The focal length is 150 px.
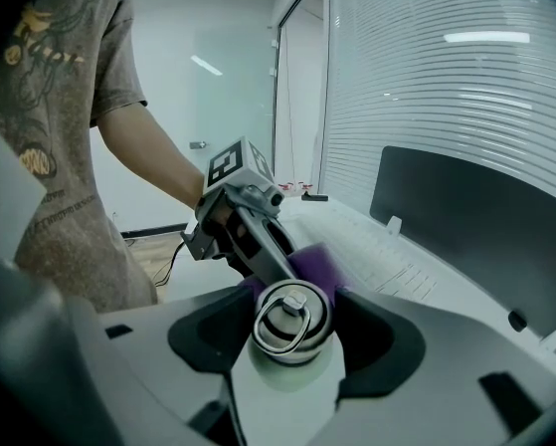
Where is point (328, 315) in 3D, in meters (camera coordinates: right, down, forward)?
(0.032, 0.060, 0.086)

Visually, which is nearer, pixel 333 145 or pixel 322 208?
pixel 322 208

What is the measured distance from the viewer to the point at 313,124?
65.73 inches

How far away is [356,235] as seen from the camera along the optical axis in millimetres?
358

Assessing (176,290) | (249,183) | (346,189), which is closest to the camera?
(249,183)

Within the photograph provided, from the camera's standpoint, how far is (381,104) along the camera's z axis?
0.342 metres

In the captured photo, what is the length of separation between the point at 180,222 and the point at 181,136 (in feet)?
3.192

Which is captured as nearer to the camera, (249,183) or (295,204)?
(249,183)

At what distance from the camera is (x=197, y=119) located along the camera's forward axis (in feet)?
4.024

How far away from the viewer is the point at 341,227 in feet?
1.360

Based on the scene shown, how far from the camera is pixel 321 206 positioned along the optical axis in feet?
1.897

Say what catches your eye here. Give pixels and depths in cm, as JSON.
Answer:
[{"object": "lidded drink container", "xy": [286, 333], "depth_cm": 7.7}]

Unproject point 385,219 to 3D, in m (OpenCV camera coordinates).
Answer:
(0.334, -0.008, 0.402)

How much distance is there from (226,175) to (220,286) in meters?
0.190

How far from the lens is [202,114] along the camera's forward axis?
1216mm

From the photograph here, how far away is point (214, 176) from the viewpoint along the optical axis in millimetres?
165

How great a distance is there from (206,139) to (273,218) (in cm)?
157.0

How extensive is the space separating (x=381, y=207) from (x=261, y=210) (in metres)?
0.412
